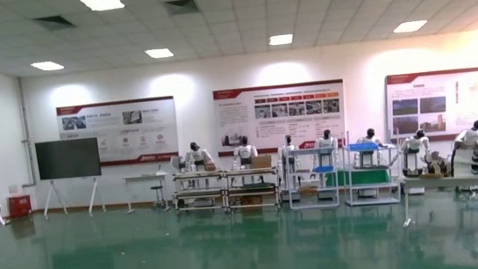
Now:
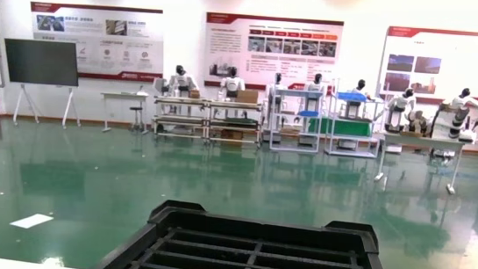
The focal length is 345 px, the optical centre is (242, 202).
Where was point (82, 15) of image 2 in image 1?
[101, 111]
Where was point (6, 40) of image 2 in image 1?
[36, 144]
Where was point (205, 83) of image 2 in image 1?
[219, 154]
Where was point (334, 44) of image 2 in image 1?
[337, 100]
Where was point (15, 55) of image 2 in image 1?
[44, 156]
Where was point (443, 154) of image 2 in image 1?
[469, 188]
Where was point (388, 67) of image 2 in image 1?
[394, 112]
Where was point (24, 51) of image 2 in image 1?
[52, 151]
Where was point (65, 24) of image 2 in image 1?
[86, 121]
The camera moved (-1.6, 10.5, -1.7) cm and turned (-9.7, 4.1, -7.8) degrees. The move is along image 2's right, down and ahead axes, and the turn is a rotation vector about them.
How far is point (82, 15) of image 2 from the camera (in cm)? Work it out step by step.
In image 1: (101, 111)
Lens distortion: small
Without the rotation = (101, 111) rotated by (9.7, -4.1, 7.8) degrees = (80, 18)
Shift in y = 18 − 15 = 3 px, too small to triangulate
Estimated depth ≈ 647.5 cm
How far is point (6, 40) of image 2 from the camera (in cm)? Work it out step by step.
In image 1: (36, 144)
Lens distortion: small
Without the rotation = (36, 144) rotated by (9.7, -4.1, 7.8) degrees = (4, 45)
Shift in y = 45 − 40 = 5 px, too small to triangulate
Estimated depth ≈ 638.0 cm
